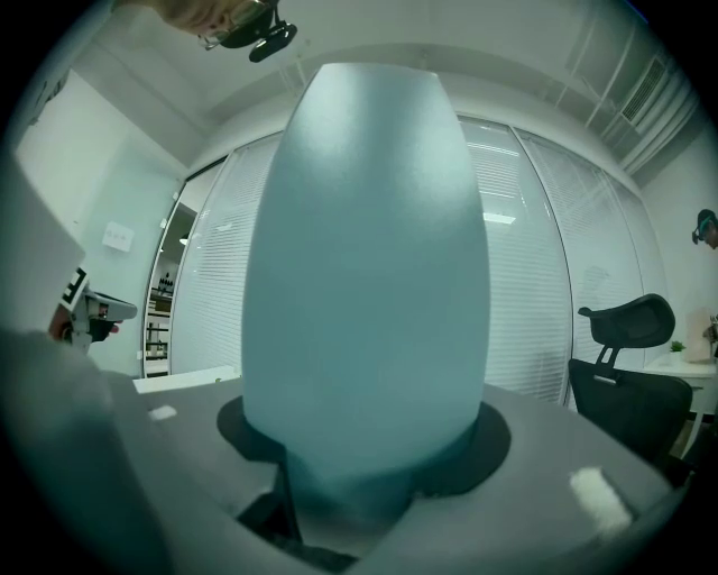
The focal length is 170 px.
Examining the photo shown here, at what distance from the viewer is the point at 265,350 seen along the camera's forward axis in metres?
0.054

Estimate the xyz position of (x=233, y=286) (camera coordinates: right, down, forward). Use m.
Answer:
(-0.622, 0.011, 0.724)

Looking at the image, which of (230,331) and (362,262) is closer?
(362,262)

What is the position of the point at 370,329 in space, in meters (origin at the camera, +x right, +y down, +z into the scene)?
(0.004, 0.015, 0.054)

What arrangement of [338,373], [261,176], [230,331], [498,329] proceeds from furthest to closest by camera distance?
[261,176], [230,331], [498,329], [338,373]

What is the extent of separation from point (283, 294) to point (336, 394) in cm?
4.0

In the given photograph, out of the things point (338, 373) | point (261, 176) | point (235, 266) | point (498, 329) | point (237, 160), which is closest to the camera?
point (338, 373)

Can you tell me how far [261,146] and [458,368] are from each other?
169.5 centimetres

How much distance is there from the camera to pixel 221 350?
0.658 meters

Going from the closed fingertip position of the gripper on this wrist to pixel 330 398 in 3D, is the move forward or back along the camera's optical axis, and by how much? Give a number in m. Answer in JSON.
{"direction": "back", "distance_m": 0.054}

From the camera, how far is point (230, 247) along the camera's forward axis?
791mm

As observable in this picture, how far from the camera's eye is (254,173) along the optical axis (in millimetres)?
924

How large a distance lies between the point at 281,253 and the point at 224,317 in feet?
3.008

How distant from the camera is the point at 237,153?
1.085 m

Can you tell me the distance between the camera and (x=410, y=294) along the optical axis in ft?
0.180

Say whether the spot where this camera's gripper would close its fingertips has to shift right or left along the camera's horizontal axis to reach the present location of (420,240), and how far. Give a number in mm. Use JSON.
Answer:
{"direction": "right", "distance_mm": 28}

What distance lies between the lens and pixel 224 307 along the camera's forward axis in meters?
0.708

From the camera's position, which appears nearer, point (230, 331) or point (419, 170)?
point (419, 170)

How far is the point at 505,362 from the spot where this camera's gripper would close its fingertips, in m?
0.661

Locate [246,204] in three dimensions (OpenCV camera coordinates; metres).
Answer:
(-0.683, -0.479, 0.850)

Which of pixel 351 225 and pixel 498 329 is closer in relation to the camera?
pixel 351 225

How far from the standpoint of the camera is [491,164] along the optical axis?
62.2 cm

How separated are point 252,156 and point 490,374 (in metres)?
1.906

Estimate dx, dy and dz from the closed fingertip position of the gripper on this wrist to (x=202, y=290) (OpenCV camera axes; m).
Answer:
(-0.903, -0.021, 0.663)

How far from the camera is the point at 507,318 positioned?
486mm

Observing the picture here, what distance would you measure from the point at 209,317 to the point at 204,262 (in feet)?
1.174
